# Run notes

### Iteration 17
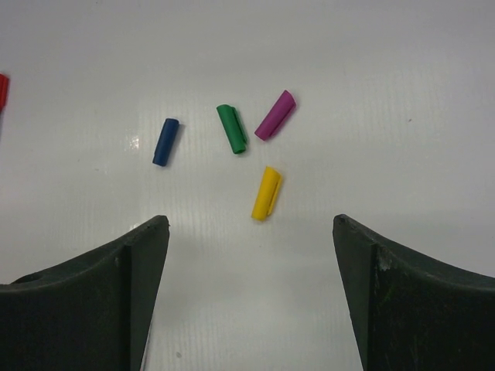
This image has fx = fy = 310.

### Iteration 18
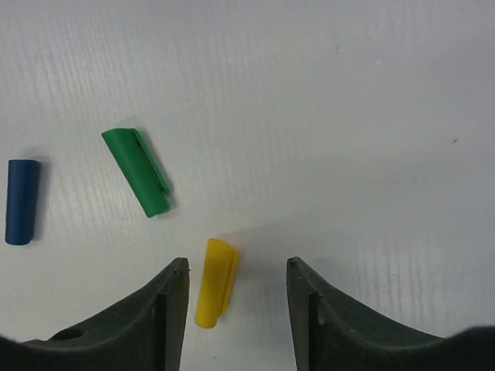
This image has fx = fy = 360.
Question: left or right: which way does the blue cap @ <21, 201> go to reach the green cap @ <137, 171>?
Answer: Right

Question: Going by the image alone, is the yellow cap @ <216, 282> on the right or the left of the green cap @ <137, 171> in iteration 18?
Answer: Right

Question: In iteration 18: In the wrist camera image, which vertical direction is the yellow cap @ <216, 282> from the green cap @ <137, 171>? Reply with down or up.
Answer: Down

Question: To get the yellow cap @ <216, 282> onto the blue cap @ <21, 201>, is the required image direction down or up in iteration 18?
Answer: Up

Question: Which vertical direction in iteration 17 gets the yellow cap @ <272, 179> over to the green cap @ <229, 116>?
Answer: Up

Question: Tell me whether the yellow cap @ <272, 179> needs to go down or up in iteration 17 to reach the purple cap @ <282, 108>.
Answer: Up

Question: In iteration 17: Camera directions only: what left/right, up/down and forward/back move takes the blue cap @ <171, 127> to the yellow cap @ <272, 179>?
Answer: Right by 3.3in, down by 1.8in, back by 1.0in

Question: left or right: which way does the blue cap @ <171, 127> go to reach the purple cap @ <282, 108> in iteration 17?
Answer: Right

